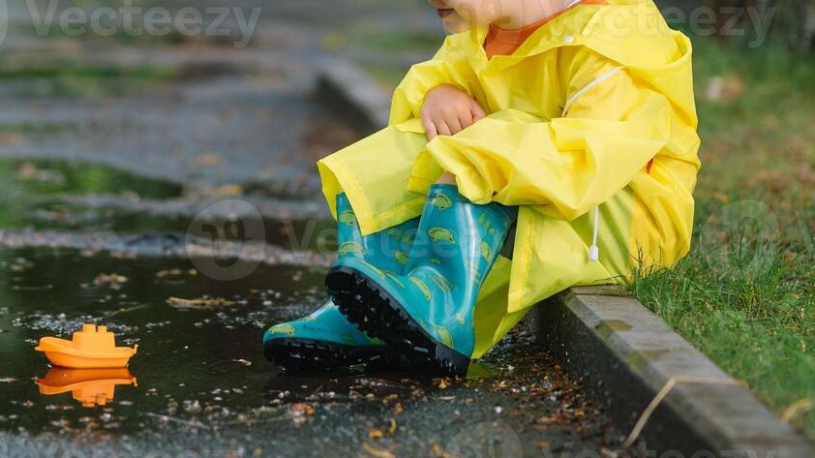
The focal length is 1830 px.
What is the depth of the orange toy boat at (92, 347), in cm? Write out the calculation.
Opposite edges: (35, 347), (136, 347)
Physical size ≈ 22.9 cm
Size in pixels = 136 - 35 = 101 px
Depth = focal length × physical size / size in pixels = 1830 × 22.9 / 101 = 414.9 cm
